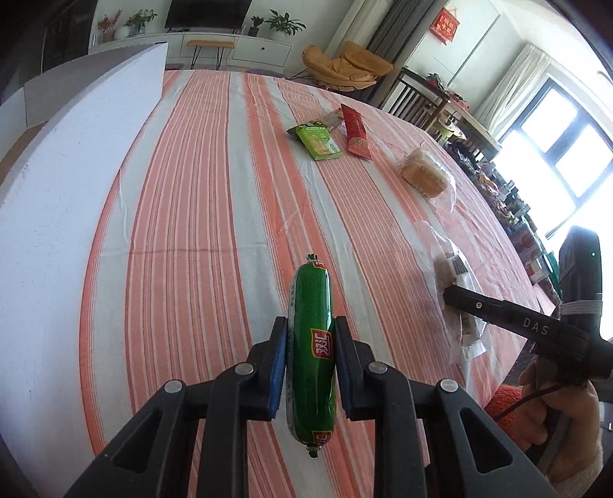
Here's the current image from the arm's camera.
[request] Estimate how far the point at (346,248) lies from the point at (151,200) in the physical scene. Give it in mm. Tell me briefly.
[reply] Approximately 179 millimetres.
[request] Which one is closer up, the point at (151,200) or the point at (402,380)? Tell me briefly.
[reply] Going with the point at (402,380).
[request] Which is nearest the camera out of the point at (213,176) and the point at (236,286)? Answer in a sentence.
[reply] The point at (236,286) is closest.
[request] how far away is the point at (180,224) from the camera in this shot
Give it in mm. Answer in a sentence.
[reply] The camera is 164 millimetres from the point at (180,224).
